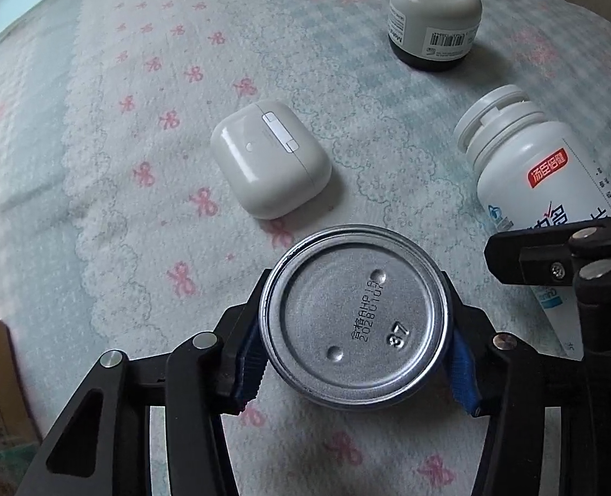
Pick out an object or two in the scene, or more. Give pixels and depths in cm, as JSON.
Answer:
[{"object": "small metal tin", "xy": [355, 320], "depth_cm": 8.7}, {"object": "grey jar", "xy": [433, 20], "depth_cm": 13.3}, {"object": "pale checked bedspread", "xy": [140, 42], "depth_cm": 20.1}]

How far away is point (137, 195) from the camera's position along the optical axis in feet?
0.507

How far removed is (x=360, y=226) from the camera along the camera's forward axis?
3.66 inches

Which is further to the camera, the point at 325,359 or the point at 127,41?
the point at 127,41

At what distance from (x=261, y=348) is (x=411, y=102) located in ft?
0.464

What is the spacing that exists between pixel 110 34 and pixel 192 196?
0.696 ft

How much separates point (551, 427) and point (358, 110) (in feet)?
0.589

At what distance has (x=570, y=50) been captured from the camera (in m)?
0.163

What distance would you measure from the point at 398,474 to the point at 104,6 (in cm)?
44.9

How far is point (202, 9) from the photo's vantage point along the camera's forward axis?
0.208 meters

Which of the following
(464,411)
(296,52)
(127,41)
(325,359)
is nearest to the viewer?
(325,359)

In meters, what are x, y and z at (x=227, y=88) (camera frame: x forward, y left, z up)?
(0.173, 0.048, 0.089)

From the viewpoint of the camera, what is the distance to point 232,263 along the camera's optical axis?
140 millimetres

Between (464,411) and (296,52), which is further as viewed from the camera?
(296,52)

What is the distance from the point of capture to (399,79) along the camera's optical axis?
0.166 m

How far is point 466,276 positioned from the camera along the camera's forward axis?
127 millimetres

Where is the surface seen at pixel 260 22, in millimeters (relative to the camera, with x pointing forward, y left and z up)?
(195, 38, 156)

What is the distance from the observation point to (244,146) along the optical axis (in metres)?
0.139
